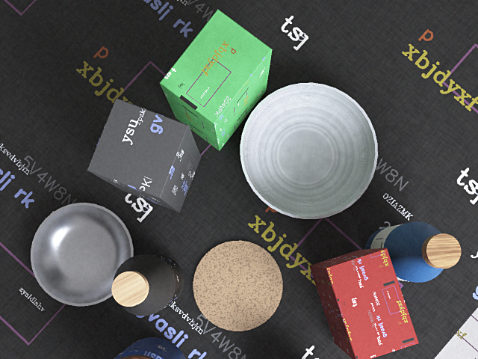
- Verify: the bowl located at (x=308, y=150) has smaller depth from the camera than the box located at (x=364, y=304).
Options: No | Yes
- No
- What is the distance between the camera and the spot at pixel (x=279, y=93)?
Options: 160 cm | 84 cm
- 84 cm
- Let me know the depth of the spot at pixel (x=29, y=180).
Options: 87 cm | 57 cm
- 87 cm
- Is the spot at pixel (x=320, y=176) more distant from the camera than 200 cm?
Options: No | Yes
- No
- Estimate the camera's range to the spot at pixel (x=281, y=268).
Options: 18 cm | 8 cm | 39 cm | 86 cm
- 86 cm
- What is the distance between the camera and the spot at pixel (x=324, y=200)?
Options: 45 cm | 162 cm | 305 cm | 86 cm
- 86 cm
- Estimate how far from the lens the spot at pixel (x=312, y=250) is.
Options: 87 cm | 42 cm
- 87 cm
